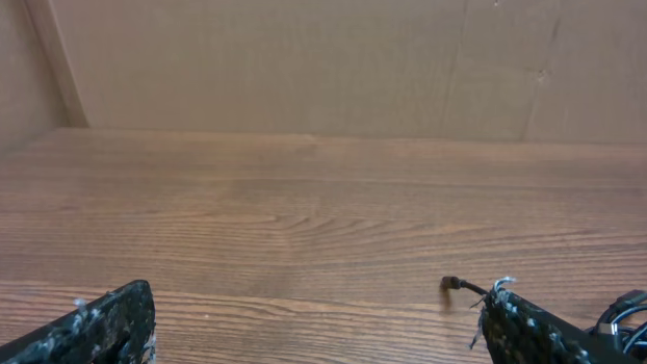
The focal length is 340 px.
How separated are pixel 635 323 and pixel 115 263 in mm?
473

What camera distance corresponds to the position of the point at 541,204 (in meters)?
0.431

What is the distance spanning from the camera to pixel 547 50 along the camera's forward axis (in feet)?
1.745

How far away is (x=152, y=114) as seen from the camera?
2.070 ft

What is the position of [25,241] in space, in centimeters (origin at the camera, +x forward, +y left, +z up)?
(36.6, 32.6, -6.5)

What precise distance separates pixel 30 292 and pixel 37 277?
0.021 m

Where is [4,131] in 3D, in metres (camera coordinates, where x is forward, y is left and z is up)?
(0.559, 0.532, 0.084)

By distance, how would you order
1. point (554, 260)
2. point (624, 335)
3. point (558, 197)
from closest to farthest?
1. point (624, 335)
2. point (554, 260)
3. point (558, 197)

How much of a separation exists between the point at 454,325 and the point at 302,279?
0.453 ft

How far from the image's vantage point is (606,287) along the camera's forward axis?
1.026 feet

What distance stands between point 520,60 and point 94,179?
67.8cm

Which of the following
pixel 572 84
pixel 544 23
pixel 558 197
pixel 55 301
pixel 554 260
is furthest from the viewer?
pixel 572 84

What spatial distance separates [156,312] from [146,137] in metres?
0.415

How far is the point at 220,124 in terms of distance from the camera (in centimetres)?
63.1

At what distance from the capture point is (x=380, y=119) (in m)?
0.605

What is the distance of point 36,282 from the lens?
1.039ft

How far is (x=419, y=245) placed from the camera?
362 millimetres

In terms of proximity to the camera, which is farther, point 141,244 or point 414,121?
point 414,121

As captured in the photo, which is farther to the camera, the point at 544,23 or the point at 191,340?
the point at 544,23

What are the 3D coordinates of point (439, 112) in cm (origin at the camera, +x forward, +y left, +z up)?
(59.1, -20.3, 12.1)

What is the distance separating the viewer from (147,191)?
1.488ft

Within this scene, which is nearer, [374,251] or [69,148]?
[374,251]

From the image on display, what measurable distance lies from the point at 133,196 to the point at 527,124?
64.0 centimetres
